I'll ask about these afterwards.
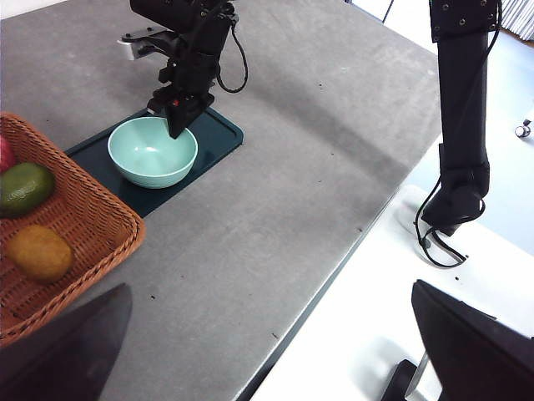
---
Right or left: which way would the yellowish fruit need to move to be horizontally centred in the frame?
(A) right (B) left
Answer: (A)
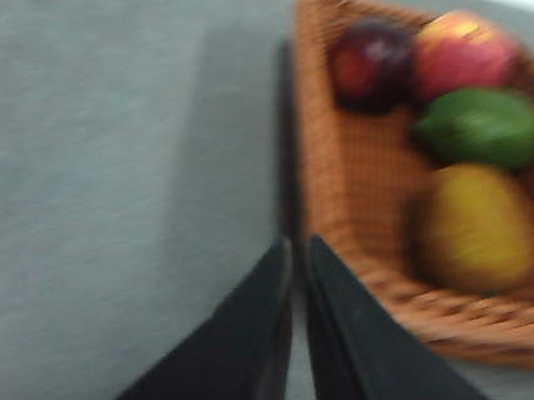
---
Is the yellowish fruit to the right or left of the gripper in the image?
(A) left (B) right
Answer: (B)
